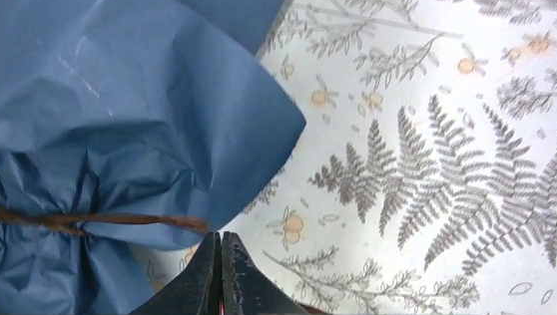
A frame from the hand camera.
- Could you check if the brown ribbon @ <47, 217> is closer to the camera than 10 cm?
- no
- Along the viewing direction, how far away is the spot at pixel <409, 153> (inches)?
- approximately 10.5 in
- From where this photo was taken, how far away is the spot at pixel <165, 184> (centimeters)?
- approximately 21.8 cm
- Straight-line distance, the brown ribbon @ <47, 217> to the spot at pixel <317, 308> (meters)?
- approximately 0.160 m
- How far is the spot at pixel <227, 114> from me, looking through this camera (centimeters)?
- approximately 20.0 cm
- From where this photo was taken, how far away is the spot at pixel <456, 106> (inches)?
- approximately 10.7 in
